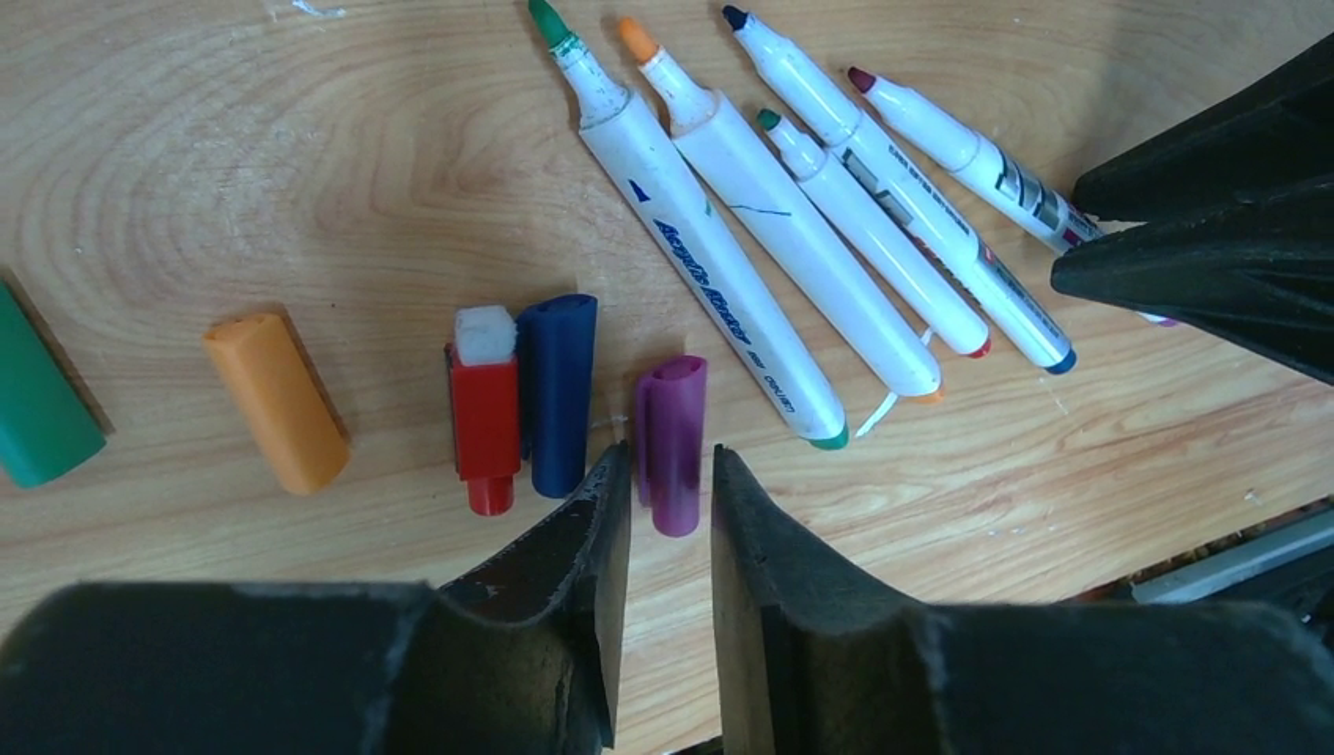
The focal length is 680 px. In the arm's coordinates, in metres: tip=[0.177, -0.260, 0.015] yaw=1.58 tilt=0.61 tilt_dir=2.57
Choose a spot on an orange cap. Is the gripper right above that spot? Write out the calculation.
Orange cap: pixel (247, 345)
Where the gripper would land: (672, 463)
Offset right in the image: about -0.075 m
Offset up in the image: about 0.037 m
Image right, in the arm's axes = (cos(yaw), sin(yaw)) = (cos(1.58), sin(1.58)) = (-0.009, 1.000)
Image up, in the arm's axes = (-sin(yaw), cos(yaw)) = (-1.000, -0.009)
Move = offset right * image right + offset up * image up = -0.075 * (-0.009, 1.000) + 0.037 * (-1.000, -0.009) = (-0.036, -0.075) m
New position = tip + move = (0.177, -0.260) + (-0.036, -0.075) = (0.141, -0.335) m
Distance to move = sqrt((-0.036)^2 + (-0.075)^2) = 0.083 m
Lined up (within 0.02 m)? 0.083 >= 0.02, so no
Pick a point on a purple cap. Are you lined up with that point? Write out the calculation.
Purple cap: pixel (669, 392)
Where the gripper would land: (672, 463)
Offset right in the image: about -0.003 m
Offset up in the image: about 0.019 m
Image right, in the arm's axes = (cos(yaw), sin(yaw)) = (cos(1.58), sin(1.58)) = (-0.009, 1.000)
Image up, in the arm's axes = (-sin(yaw), cos(yaw)) = (-1.000, -0.009)
Move = offset right * image right + offset up * image up = -0.003 * (-0.009, 1.000) + 0.019 * (-1.000, -0.009) = (-0.019, -0.003) m
New position = tip + move = (0.177, -0.260) + (-0.019, -0.003) = (0.158, -0.263) m
Distance to move = sqrt((-0.019)^2 + (-0.003)^2) = 0.019 m
Lined up (within 0.02 m)? 0.019 < 0.02, so yes
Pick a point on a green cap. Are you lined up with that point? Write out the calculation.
Green cap: pixel (52, 439)
Where the gripper would land: (672, 463)
Offset right in the image: about -0.104 m
Offset up in the image: about 0.024 m
Image right, in the arm's axes = (cos(yaw), sin(yaw)) = (cos(1.58), sin(1.58)) = (-0.009, 1.000)
Image up, in the arm's axes = (-sin(yaw), cos(yaw)) = (-1.000, -0.009)
Move = offset right * image right + offset up * image up = -0.104 * (-0.009, 1.000) + 0.024 * (-1.000, -0.009) = (-0.023, -0.104) m
New position = tip + move = (0.177, -0.260) + (-0.023, -0.104) = (0.154, -0.364) m
Distance to move = sqrt((-0.023)^2 + (-0.104)^2) = 0.107 m
Lined up (within 0.02 m)? 0.107 >= 0.02, so no
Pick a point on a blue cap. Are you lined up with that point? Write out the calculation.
Blue cap: pixel (557, 323)
Where the gripper would land: (672, 463)
Offset right in the image: about -0.025 m
Offset up in the image: about 0.036 m
Image right, in the arm's axes = (cos(yaw), sin(yaw)) = (cos(1.58), sin(1.58)) = (-0.009, 1.000)
Image up, in the arm's axes = (-sin(yaw), cos(yaw)) = (-1.000, -0.009)
Move = offset right * image right + offset up * image up = -0.025 * (-0.009, 1.000) + 0.036 * (-1.000, -0.009) = (-0.036, -0.025) m
New position = tip + move = (0.177, -0.260) + (-0.036, -0.025) = (0.141, -0.285) m
Distance to move = sqrt((-0.036)^2 + (-0.025)^2) = 0.044 m
Lined up (within 0.02 m)? 0.044 >= 0.02, so no
